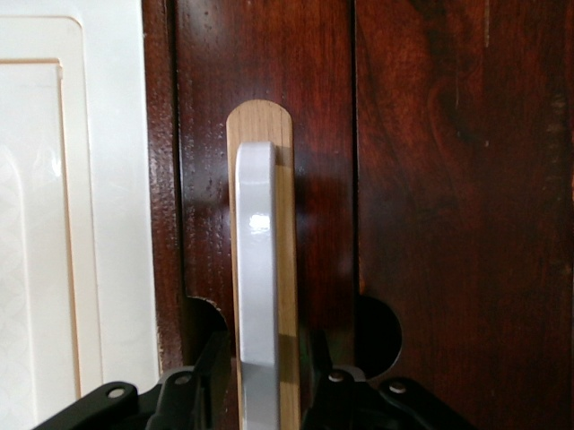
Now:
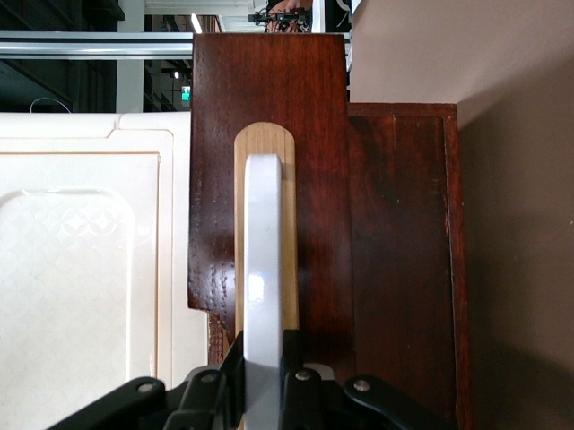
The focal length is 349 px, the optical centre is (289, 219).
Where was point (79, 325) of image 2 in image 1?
out of view
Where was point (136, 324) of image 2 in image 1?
[44, 352]
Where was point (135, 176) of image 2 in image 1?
[21, 103]
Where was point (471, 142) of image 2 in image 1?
out of view
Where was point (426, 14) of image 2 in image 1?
out of view
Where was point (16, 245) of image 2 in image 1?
out of view
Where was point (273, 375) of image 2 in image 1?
moved
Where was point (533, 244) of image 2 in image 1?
out of view
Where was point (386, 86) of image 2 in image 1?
out of view
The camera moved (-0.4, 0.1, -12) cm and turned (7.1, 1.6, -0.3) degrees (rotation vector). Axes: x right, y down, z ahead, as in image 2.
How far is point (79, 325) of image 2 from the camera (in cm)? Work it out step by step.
Match in image 1: out of view, so can't triangulate
Depth ~ 27.8 cm
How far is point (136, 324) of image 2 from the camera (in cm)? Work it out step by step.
Match in image 1: (44, 352)
Lens distortion: small
Corrected for the turn = (44, 352) rotated by (-7.1, -1.6, 0.3) degrees = (13, 406)
Disparity in x = 13 - 136 = -123 px
Pixels from centre = 13 - 289 = -276 px
Depth = (focal length * move right - pixels from centre * move ahead) / disparity = (349 * (-0.4) - (-276) * (-12)) / (-123) = (-139.6 - 3312) / (-123) = -3451.6 / (-123) = 28.1 cm
